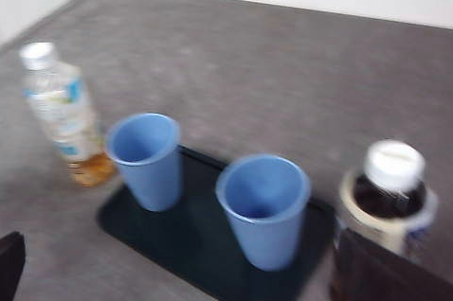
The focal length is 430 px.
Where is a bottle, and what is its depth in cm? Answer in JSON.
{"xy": [56, 93], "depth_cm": 47.7}
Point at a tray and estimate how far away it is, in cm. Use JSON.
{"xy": [189, 239], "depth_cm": 49.5}
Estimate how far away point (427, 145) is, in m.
0.530
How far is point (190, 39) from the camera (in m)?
0.795
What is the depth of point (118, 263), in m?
0.495
